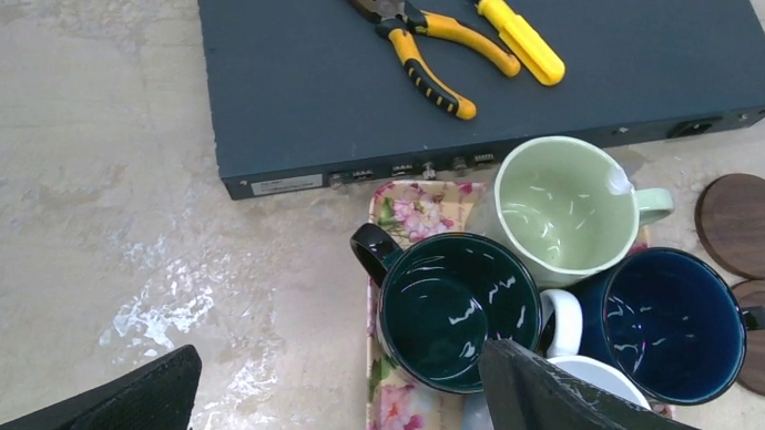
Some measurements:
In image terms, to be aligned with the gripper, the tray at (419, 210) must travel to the left.
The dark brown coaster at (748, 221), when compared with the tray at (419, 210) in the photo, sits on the right.
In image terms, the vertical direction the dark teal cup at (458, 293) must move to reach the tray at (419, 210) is up.
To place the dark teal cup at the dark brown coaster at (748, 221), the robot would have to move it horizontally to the right in the image.
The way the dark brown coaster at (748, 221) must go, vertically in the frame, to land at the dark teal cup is down.
